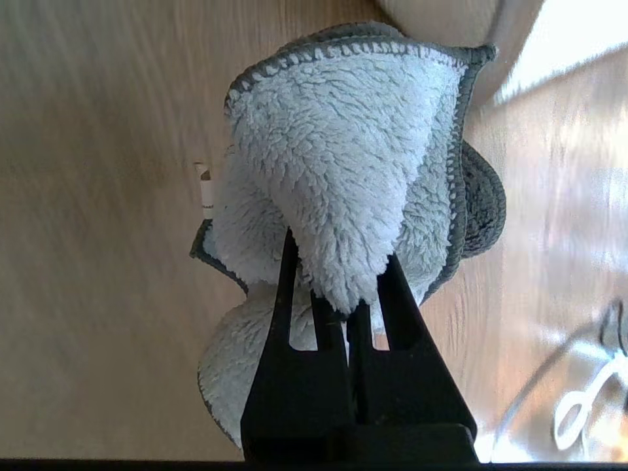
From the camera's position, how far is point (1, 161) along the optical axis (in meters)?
0.21

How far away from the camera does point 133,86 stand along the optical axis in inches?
9.58

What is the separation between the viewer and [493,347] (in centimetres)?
61.6

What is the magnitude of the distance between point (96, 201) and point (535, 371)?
2.499 feet

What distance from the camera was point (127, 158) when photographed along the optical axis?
24.8 centimetres

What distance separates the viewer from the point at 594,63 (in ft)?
2.01

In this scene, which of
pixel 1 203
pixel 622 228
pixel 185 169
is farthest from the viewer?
pixel 622 228

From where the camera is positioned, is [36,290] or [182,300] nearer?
[36,290]

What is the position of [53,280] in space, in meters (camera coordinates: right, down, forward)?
(-0.146, 0.025, 0.232)

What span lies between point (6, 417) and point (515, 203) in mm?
570

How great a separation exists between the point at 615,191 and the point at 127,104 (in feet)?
2.79

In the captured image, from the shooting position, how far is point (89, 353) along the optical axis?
25.1 cm

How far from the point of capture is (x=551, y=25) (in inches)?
20.49

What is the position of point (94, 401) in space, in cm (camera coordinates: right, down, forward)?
(-13.7, 10.4, 25.7)

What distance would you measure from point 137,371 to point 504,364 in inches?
22.21

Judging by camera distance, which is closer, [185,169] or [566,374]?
[185,169]

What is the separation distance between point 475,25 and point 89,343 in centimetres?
37.7

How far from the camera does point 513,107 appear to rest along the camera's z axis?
51.4cm

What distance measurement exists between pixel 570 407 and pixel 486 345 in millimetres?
486

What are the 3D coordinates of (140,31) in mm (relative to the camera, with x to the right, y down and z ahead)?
(-100, -117, 240)

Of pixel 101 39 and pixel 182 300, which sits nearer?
pixel 101 39

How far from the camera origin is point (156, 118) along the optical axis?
0.836ft

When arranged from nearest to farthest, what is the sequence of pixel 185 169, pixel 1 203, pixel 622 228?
pixel 1 203 < pixel 185 169 < pixel 622 228
